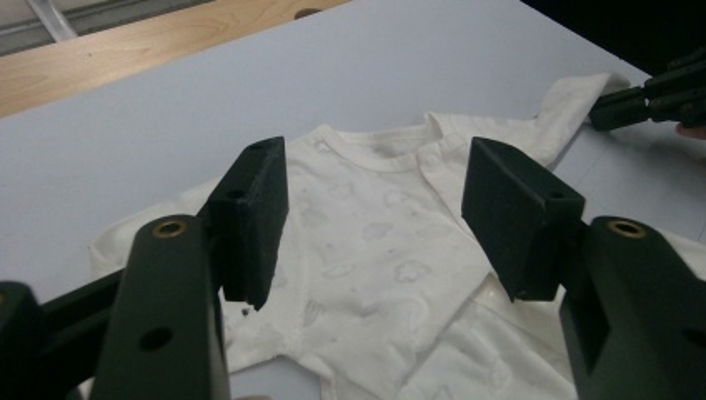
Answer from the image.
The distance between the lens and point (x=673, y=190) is 30.9 cm.
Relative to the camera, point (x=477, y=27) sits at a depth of 41.6 cm.
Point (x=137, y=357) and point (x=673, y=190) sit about 40.3 cm from each other.
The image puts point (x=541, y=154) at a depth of 30.5 cm.
